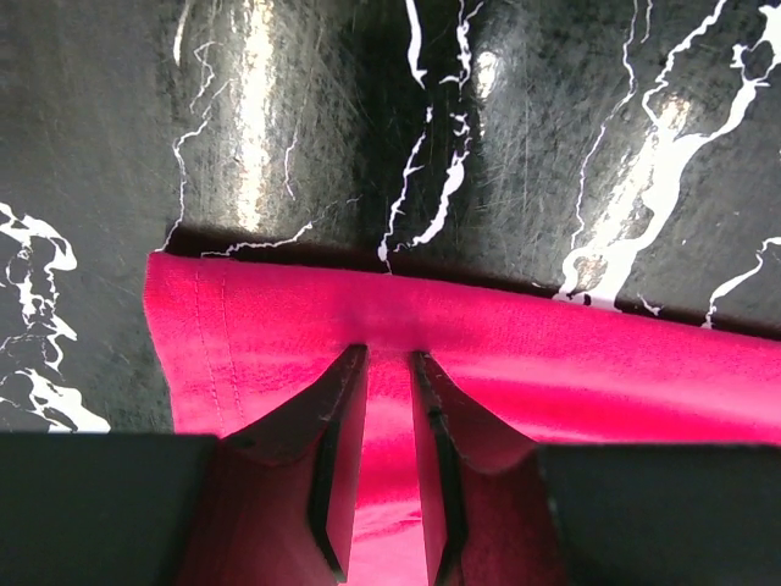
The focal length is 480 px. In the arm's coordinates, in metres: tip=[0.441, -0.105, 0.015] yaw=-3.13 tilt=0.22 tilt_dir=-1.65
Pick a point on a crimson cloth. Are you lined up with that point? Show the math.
Crimson cloth: at (245, 332)
Going straight down, the gripper lands at: (386, 359)
Offset right in the picture ≈ -0.040 m
Offset up in the picture ≈ 0.015 m
Picture right, in the arm's axes = (cos(yaw), sin(yaw)) = (cos(-3.13), sin(-3.13)) = (-1.000, -0.012)
Picture up, in the arm's axes = (-sin(yaw), cos(yaw)) = (0.012, -1.000)
Move = offset right × picture right + offset up × picture up = -0.040 × (-1.000, -0.012) + 0.015 × (0.012, -1.000) = (0.040, -0.015) m
New position = tip + move = (0.441, -0.105) + (0.040, -0.015) = (0.481, -0.120) m
Distance to move = √(0.040² + (-0.015)²) = 0.043 m
Lined up (within 0.02 m)? 0.043 ≥ 0.02, so no
